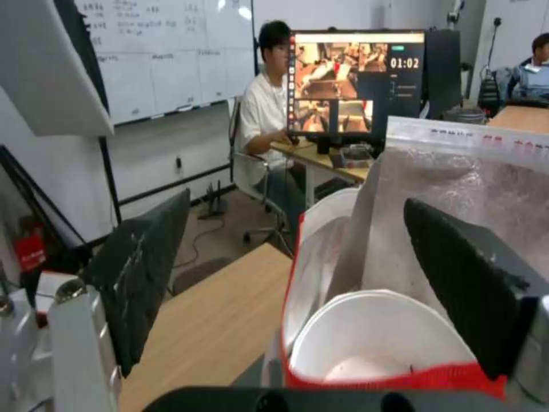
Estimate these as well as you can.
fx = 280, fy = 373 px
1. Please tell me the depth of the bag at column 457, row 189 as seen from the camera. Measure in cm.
Approximately 36.7 centimeters
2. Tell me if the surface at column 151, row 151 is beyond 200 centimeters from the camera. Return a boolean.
True
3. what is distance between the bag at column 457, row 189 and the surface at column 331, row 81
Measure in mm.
Approximately 1019 millimeters
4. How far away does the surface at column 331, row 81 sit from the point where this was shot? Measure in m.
Approximately 1.292 meters
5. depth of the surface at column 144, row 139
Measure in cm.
Approximately 268.8 centimeters
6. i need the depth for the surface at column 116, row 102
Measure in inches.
Approximately 91.1 inches
